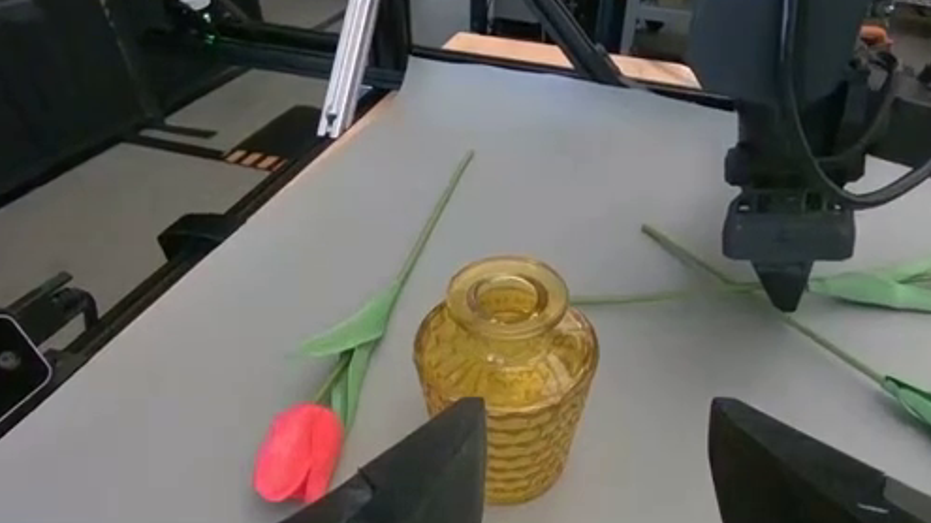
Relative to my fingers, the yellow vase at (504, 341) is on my left.
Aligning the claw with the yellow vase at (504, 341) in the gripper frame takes 2.4 centimetres to the left and 2.8 centimetres down.
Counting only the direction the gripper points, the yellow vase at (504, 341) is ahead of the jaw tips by 10.3 centimetres.
